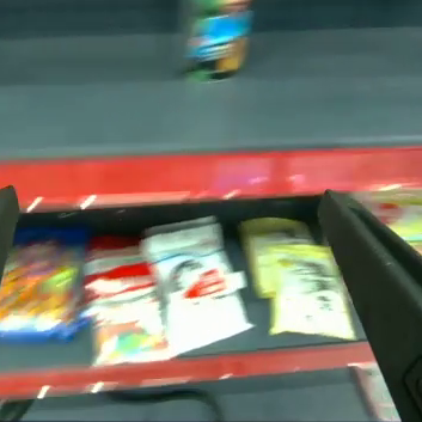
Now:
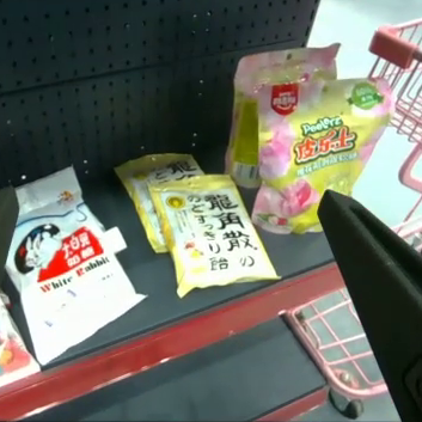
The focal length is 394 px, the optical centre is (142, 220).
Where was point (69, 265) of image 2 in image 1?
[203, 293]
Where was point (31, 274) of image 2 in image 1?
[178, 292]
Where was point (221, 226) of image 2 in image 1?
[315, 289]
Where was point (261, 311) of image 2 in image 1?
[333, 359]
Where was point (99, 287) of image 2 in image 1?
[221, 312]
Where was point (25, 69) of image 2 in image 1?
hidden
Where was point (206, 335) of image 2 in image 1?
[287, 364]
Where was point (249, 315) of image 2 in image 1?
[322, 359]
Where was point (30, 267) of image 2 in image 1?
[179, 288]
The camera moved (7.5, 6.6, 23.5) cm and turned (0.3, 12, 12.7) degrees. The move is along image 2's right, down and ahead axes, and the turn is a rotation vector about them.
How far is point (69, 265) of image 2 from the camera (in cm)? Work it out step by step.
In image 1: (203, 293)
Lens distortion: small
With the camera's turn undone = (203, 293) rotated by (-0.3, -12, -12.7) degrees = (135, 288)
Parallax in x = 135 − 69 = 66 px
Pixels from centre = 135 − 142 = -7 px
Depth = (focal length × move right − pixels from centre × move ahead) ÷ parallax = (394 × 7.5 − (-7) × 23.5) ÷ 66 = (2955 − (-164.5)) ÷ 66 = 3119.5 ÷ 66 = 47.3 cm
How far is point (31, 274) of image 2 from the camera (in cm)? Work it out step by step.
In image 1: (178, 292)
Lens distortion: small
With the camera's turn undone = (178, 292) rotated by (-0.3, -12, -12.7) degrees = (111, 293)
Parallax in x = 111 − 31 = 80 px
Pixels from centre = 111 − 142 = -31 px
Depth = (focal length × move right − pixels from centre × move ahead) ÷ parallax = (394 × 7.5 − (-31) × 23.5) ÷ 80 = (2955 − (-728.5)) ÷ 80 = 3683.5 ÷ 80 = 46.0 cm
